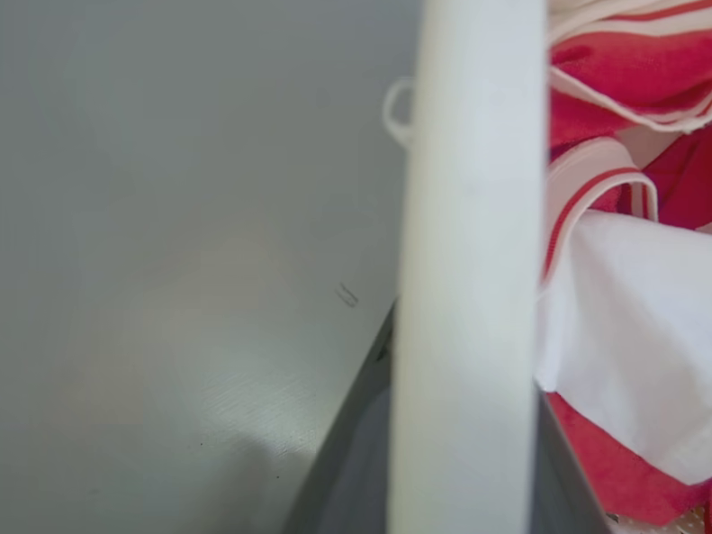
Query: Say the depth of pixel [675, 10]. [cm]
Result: Estimated at 10.4 centimeters.
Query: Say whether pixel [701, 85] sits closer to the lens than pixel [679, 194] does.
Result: Yep.
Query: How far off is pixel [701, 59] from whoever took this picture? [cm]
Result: The camera is 10.4 centimeters from pixel [701, 59].
